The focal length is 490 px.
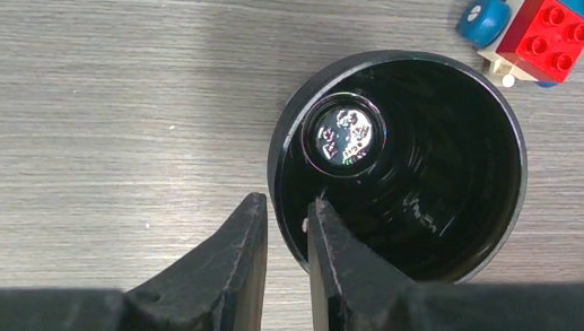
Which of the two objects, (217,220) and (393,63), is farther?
(217,220)

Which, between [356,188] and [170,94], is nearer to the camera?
[356,188]

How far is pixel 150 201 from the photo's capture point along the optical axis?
0.899 ft

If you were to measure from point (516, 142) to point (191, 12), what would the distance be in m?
0.173

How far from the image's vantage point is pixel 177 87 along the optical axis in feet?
0.858

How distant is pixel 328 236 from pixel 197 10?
18.5cm

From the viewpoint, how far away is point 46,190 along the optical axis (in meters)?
0.265

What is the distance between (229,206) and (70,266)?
95 mm

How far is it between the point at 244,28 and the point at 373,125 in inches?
3.66

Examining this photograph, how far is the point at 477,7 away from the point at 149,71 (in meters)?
0.179

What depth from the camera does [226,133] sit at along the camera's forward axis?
0.271m

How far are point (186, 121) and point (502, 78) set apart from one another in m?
0.172

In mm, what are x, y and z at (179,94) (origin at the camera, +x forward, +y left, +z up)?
(262, 61, 38)

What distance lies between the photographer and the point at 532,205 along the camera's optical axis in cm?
30.7

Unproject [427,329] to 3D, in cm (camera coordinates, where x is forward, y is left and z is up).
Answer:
(3.5, -1.0, -1.2)

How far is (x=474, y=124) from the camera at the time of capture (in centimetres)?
17.3

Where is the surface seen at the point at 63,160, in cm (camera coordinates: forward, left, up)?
(26.3, 12.3, 0.3)

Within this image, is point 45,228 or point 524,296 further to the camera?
point 45,228

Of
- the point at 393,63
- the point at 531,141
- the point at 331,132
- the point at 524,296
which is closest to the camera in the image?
the point at 524,296

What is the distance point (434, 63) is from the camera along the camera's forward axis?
0.156 m

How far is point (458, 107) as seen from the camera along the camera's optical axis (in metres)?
0.174

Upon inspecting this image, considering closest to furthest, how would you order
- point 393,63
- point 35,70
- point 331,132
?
point 393,63, point 331,132, point 35,70

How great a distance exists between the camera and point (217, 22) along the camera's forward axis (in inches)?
10.08
